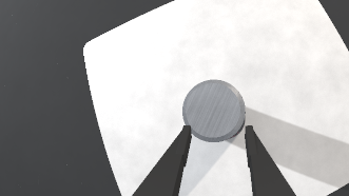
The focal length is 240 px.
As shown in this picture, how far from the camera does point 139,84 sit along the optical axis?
364 millimetres

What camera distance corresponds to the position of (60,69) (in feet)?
1.367

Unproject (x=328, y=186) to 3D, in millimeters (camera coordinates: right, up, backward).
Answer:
(200, -131, -264)

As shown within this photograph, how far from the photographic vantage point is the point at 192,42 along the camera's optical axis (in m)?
0.350

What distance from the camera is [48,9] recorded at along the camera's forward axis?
459mm

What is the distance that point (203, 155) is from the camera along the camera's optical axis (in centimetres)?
32.1

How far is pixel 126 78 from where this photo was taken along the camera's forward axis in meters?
0.372

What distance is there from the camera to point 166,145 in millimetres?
338

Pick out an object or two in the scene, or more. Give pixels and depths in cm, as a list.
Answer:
- can (214, 111): 19.2 cm

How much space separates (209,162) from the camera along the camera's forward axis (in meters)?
0.317
